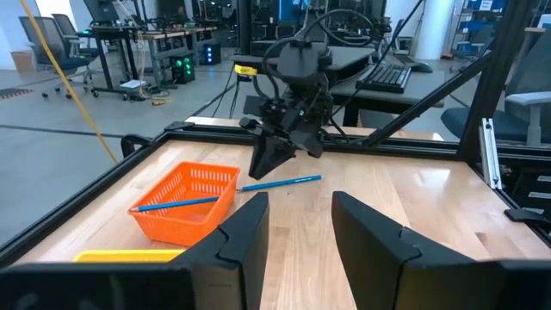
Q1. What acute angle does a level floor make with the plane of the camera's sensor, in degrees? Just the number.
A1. 62

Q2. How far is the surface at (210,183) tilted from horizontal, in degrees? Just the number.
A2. 77

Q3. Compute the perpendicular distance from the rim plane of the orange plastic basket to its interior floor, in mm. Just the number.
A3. 55

